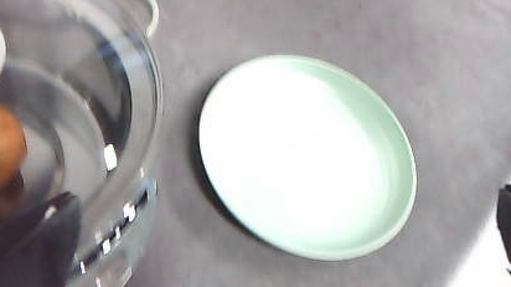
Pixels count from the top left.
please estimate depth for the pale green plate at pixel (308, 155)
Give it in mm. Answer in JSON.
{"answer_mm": 519}
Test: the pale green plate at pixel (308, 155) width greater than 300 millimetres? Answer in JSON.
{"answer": false}
